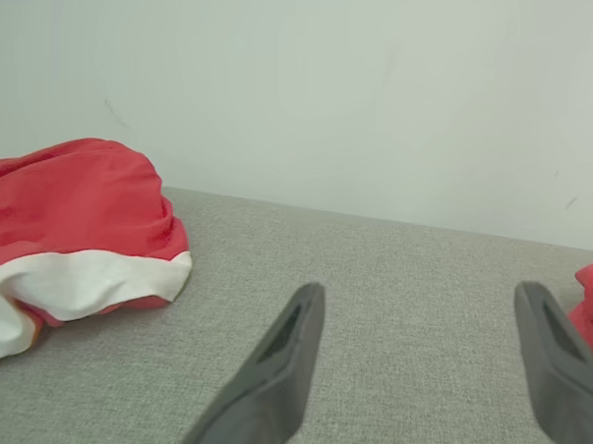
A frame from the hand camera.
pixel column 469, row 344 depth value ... 26 cm
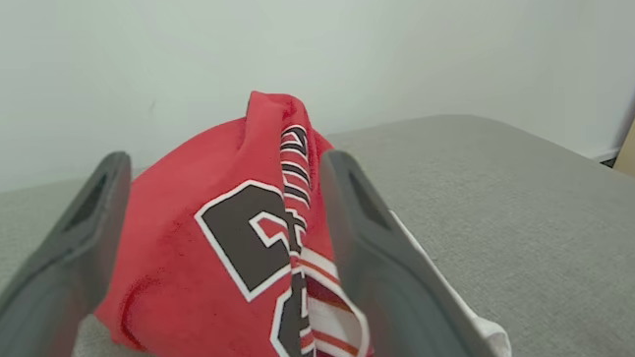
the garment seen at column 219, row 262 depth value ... 19 cm
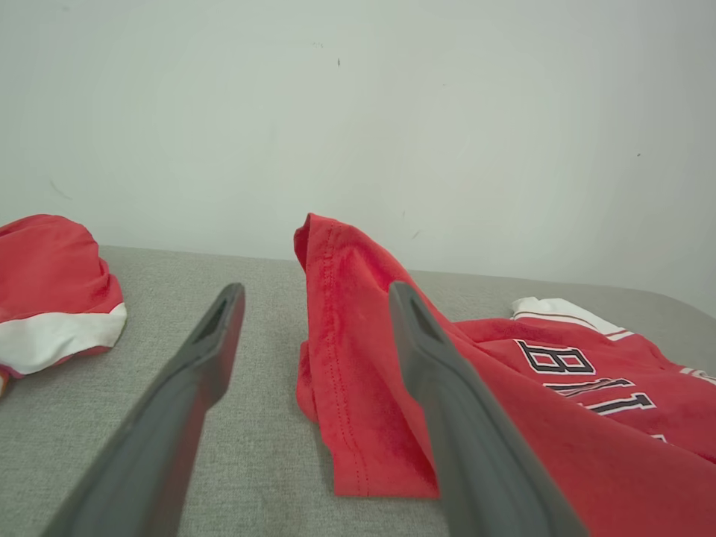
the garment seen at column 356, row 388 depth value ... 21 cm
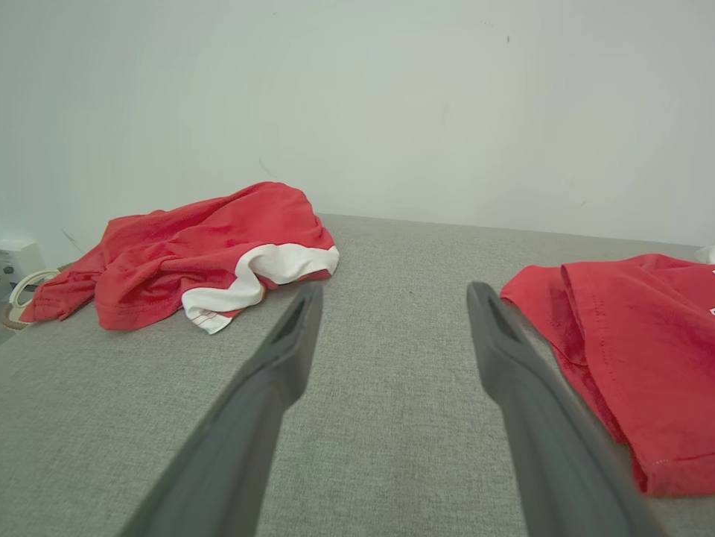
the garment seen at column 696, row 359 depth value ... 21 cm
